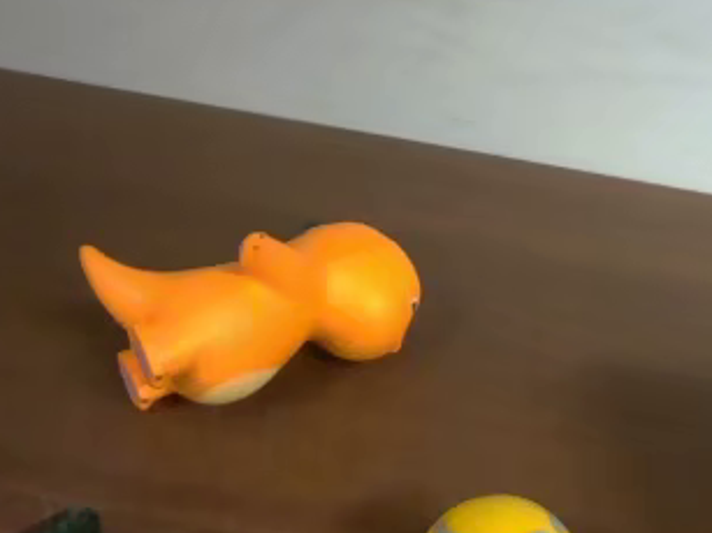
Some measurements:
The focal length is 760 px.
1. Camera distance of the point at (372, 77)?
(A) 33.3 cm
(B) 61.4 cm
(B) 61.4 cm
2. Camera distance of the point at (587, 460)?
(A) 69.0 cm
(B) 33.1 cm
(B) 33.1 cm
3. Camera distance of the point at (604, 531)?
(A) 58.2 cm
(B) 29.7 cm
(B) 29.7 cm
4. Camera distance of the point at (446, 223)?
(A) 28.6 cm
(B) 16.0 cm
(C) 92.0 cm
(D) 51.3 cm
(D) 51.3 cm
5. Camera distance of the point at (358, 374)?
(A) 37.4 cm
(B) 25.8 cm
(A) 37.4 cm
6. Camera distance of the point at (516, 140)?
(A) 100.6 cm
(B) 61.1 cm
(B) 61.1 cm
